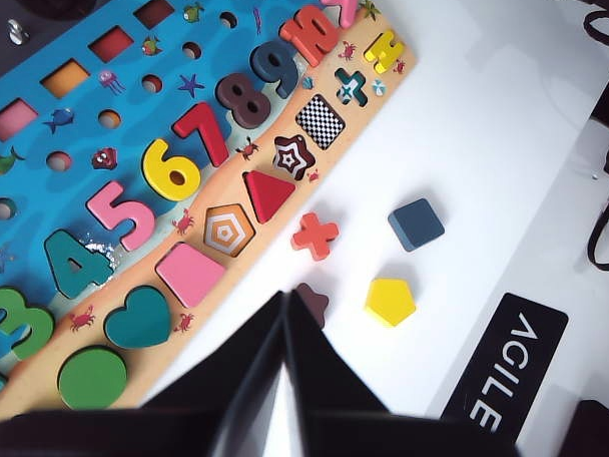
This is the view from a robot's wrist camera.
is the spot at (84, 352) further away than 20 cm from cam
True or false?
true

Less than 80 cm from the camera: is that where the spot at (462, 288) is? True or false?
true

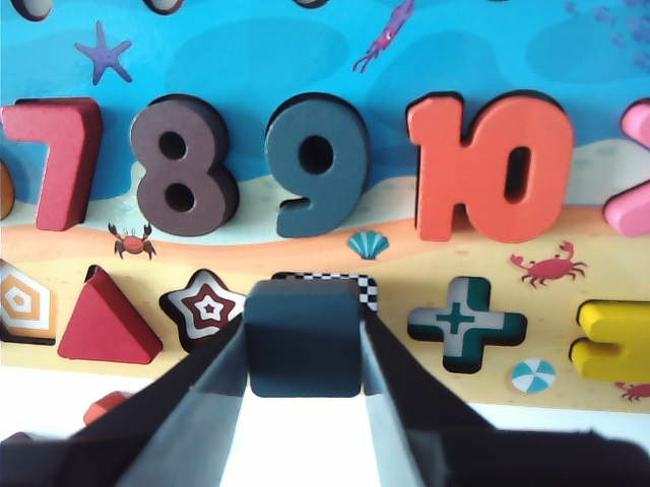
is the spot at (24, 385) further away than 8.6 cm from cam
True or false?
true

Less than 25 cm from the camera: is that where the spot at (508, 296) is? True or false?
true

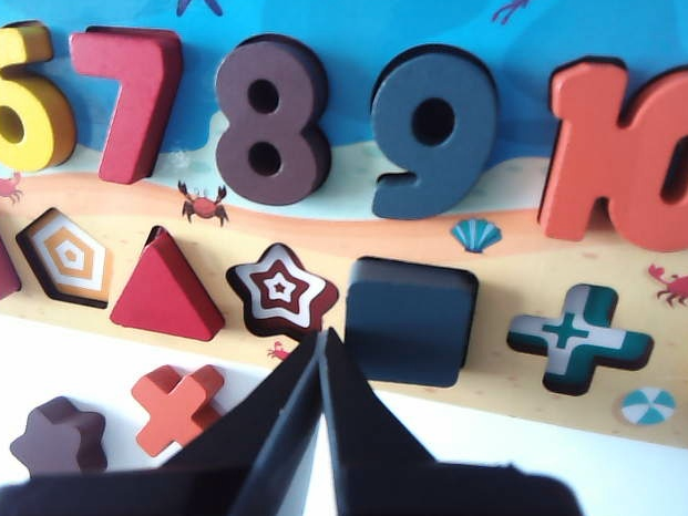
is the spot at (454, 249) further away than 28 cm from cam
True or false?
false

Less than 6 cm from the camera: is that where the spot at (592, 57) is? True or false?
false

